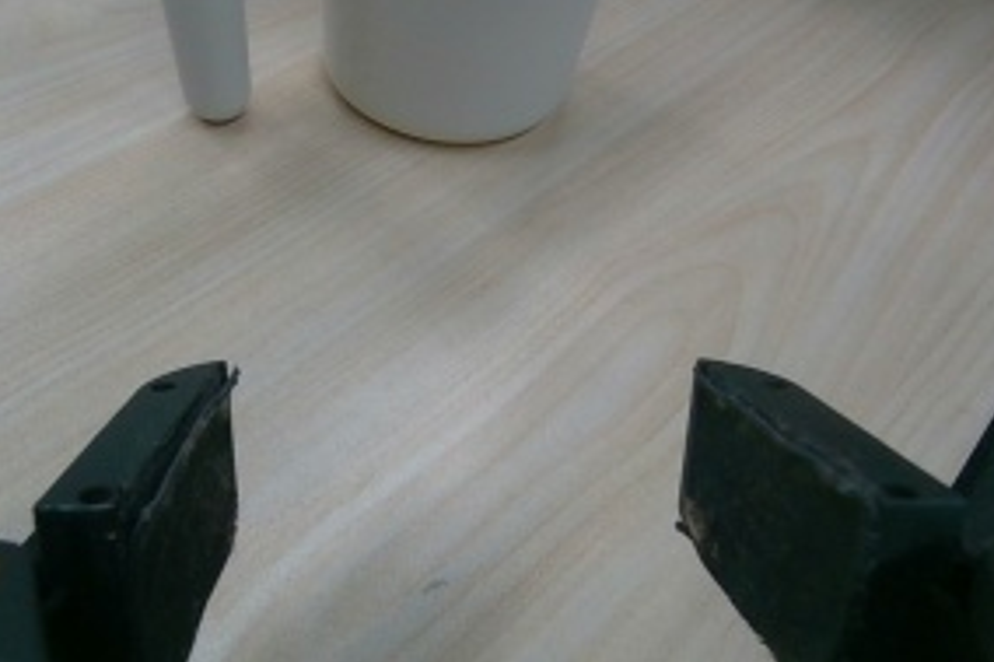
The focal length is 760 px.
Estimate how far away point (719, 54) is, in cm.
24.1
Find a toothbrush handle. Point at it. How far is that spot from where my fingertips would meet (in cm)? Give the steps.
Where the fingertips would meet: at (467, 408), depth ≈ 11.4 cm
Toothbrush handle: at (218, 61), depth ≈ 18.2 cm
Ahead = object depth − fingertip depth = 18.2 − 11.4 = 6.8 cm
Right of the fingertips ≈ -5.4 cm
Down from the fingertips ≈ -7.9 cm
Straight-line distance = √(ahead² + right² + down²) = √(6.8² + (-5.4)² + (-7.9)²) = 11.7 cm
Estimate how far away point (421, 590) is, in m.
0.131
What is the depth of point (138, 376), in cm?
15.2
